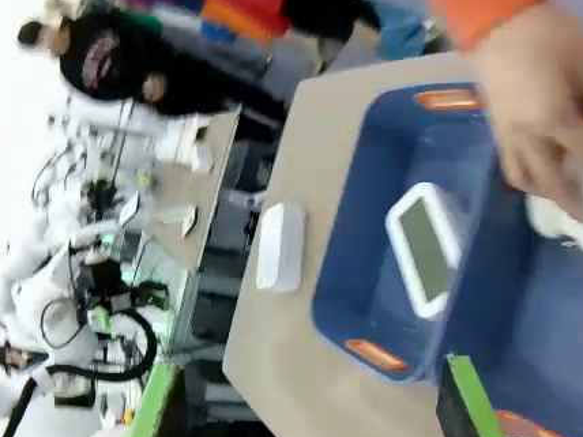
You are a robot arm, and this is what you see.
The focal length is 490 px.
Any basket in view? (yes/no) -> yes
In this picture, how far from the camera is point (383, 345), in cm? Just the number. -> 53.3
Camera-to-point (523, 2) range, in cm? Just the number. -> 27.5
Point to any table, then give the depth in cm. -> (284, 341), 77.3 centimetres
